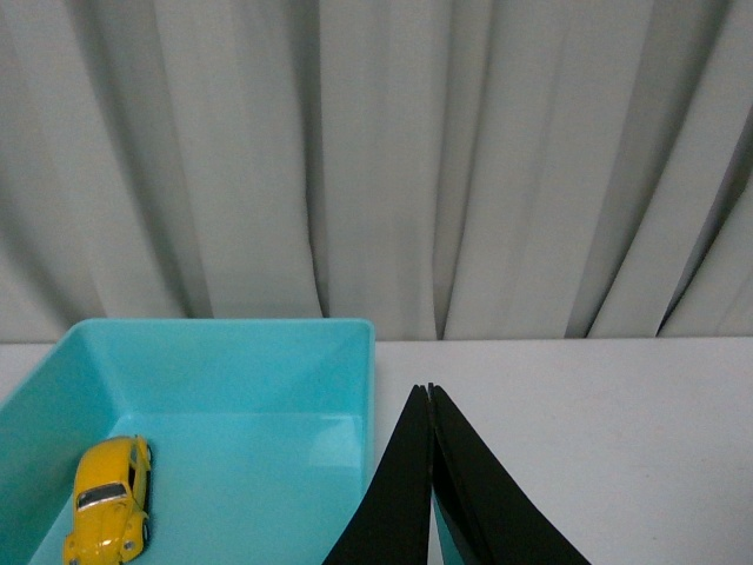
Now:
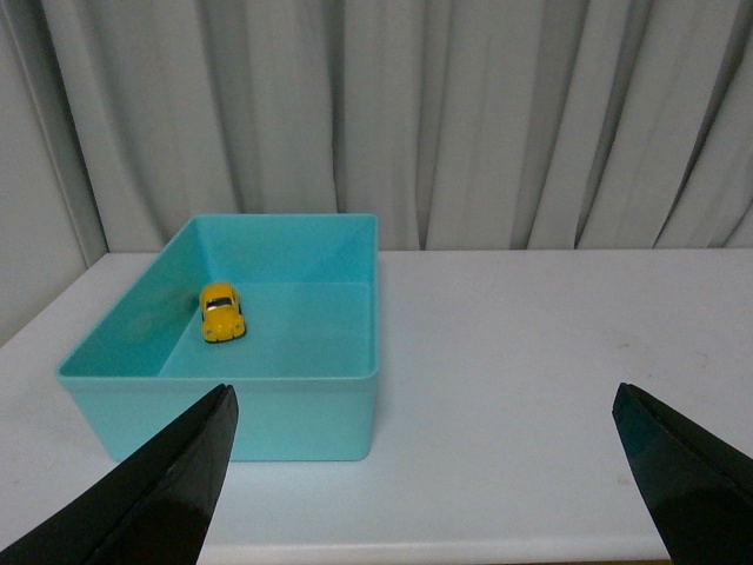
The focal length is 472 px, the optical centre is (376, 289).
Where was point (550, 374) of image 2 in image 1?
[564, 383]
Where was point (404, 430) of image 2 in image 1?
hidden
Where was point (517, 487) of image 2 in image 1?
hidden
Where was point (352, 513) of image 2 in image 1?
hidden
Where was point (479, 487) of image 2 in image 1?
hidden
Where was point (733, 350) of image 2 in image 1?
out of view
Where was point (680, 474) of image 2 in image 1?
on the gripper
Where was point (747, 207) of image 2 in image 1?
out of view
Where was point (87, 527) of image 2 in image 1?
on the gripper
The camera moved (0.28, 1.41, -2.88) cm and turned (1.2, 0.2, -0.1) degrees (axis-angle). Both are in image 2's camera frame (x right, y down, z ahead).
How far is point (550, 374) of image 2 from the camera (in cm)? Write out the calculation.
Same point in image 1: (564, 383)
Lens distortion: small
Corrected for the turn = (564, 383) rotated by (-1.2, -0.2, 0.1) degrees = (563, 394)
Disparity in y = 394 - 374 = 20 px
Pixels from centre = 394 - 289 = 105 px
Depth = (focal length · move down - pixels from centre · move ahead) / disparity = (472 · 1.41 - 105 · (-2.88)) / 20 = (665.52 - (-302.4)) / 20 = 967.92 / 20 = 48.4 cm
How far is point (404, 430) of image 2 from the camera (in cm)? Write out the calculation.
Same point in image 1: hidden, so can't triangulate
Depth ≈ 42.7 cm
